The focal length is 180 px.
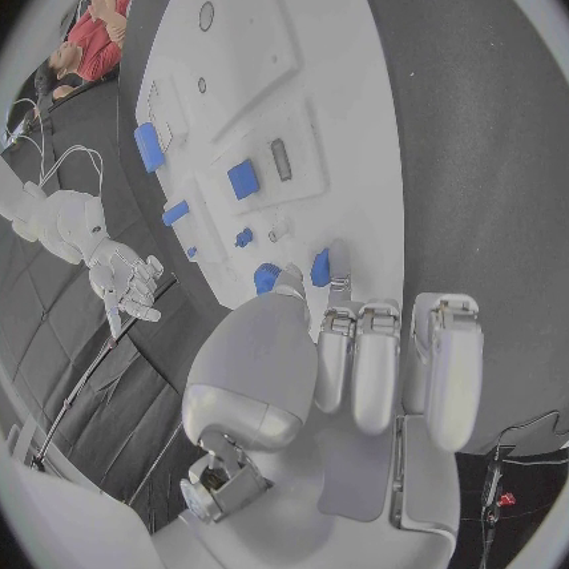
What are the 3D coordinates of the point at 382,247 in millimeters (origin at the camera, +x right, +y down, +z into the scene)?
(71, -22, 118)

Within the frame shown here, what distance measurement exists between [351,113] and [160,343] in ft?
4.04

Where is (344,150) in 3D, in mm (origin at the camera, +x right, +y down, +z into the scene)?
(37, -68, 97)

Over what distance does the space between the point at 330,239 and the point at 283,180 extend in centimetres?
5.4

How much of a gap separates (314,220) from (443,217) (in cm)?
9.7

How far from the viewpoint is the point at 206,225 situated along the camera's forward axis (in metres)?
0.23

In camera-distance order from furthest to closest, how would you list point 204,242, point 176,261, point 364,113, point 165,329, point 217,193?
point 165,329
point 176,261
point 204,242
point 217,193
point 364,113

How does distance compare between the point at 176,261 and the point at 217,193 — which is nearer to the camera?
the point at 217,193

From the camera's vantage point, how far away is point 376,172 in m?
0.09

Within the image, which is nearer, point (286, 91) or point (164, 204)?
point (286, 91)

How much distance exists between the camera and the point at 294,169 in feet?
0.39

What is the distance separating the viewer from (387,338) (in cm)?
6.4

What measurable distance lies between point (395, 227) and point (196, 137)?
8.53 inches

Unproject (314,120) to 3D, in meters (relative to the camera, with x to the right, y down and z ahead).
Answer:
(0.018, -0.086, 0.097)

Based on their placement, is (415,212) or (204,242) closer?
(415,212)

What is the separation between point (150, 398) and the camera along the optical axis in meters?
0.87

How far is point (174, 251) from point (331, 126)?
0.52 metres

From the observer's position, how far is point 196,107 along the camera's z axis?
0.447 feet

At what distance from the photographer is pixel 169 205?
0.920 feet

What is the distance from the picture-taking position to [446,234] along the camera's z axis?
0.282ft

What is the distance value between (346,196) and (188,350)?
1240mm

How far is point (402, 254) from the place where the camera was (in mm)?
110

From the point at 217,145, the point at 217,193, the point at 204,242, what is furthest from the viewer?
the point at 204,242
